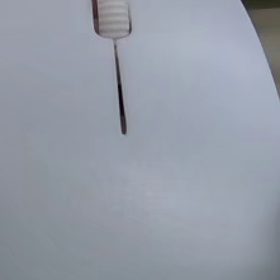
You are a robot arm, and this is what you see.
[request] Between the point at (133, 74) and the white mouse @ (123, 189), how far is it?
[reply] Approximately 2.2 centimetres.
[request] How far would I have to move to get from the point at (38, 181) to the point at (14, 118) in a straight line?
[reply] Approximately 1.3 centimetres.
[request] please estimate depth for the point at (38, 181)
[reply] Approximately 7.8 centimetres.
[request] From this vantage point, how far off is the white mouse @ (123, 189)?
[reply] Approximately 7.9 centimetres.
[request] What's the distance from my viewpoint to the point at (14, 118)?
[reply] Approximately 8.3 centimetres.
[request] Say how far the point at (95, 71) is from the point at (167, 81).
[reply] Approximately 1.3 centimetres.
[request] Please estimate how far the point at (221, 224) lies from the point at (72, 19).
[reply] Approximately 4.7 centimetres.
